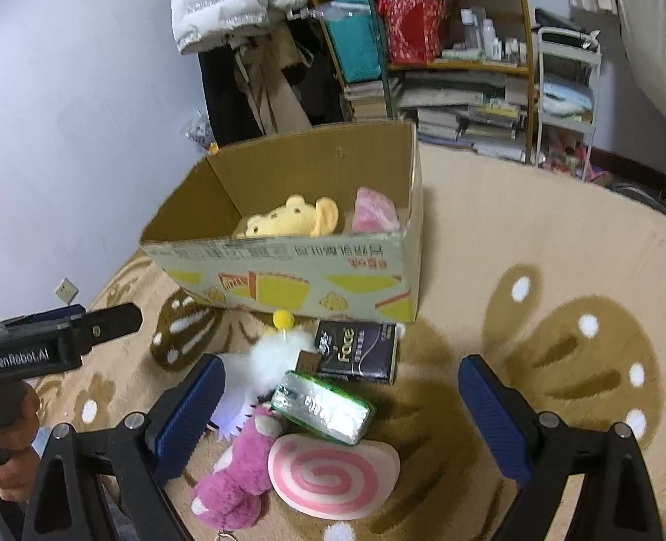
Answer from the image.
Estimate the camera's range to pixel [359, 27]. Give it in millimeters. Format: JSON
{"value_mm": 717}

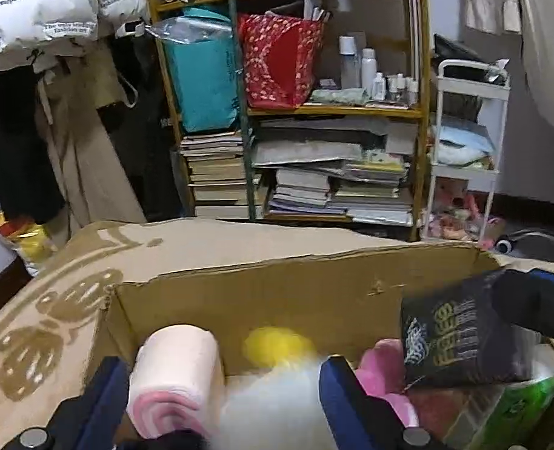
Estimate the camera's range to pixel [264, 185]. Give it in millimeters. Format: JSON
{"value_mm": 1105}

